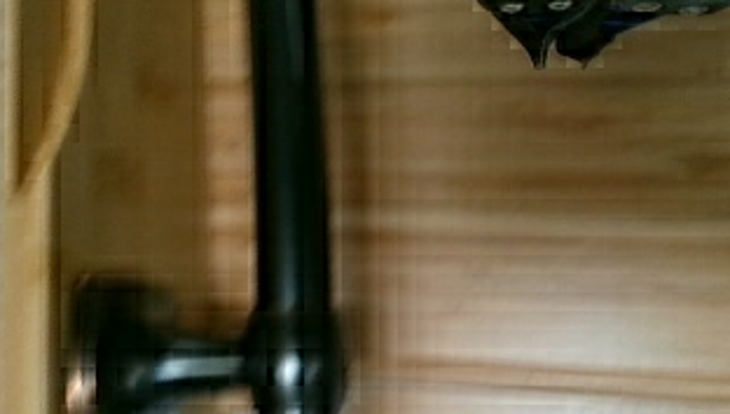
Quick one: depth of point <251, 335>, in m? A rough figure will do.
It's about 0.20m away.
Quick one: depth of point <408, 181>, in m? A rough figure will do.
It's about 0.26m away.
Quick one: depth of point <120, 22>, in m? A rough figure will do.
It's about 0.22m away.
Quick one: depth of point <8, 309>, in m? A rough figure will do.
It's about 0.18m away.
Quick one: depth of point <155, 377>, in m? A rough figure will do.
It's about 0.19m away.
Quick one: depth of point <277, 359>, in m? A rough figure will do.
It's about 0.19m away.
